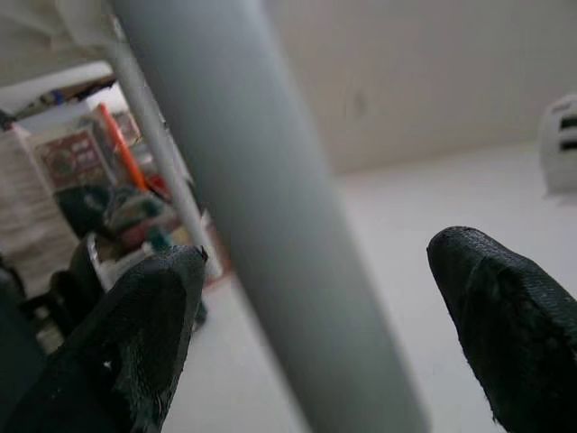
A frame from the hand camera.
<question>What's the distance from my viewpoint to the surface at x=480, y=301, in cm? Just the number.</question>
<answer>7.6</answer>
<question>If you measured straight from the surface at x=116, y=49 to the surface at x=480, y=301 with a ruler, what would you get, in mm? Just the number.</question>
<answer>561</answer>
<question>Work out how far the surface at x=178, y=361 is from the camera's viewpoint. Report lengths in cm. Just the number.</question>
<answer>8.3</answer>
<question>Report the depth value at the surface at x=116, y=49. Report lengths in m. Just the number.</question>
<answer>0.500</answer>
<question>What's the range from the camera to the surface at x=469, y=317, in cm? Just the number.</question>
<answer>8.0</answer>
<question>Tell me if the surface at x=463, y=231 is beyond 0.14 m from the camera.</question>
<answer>No.</answer>
